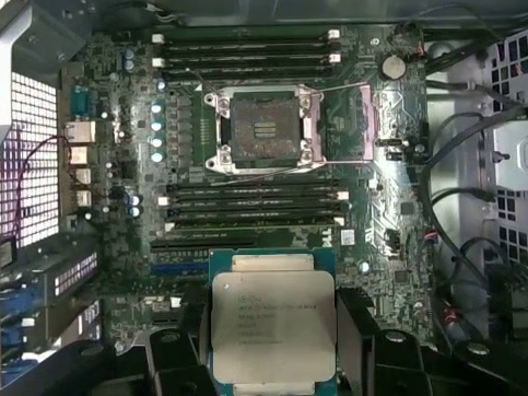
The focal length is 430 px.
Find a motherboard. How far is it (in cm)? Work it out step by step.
Position in the image: (216, 138)
Opposite edges: (62, 191), (417, 181)
Apparent size = sqrt((417 - 62)^2 + (191 - 181)^2) = 355 px
Physical size: about 29.9 cm
Depth = focal length * physical size / apparent size = 430 * 29.9 / 355 = 36.2 cm
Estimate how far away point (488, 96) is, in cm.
39.2
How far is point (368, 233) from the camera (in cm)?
37.5
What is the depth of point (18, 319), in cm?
25.3
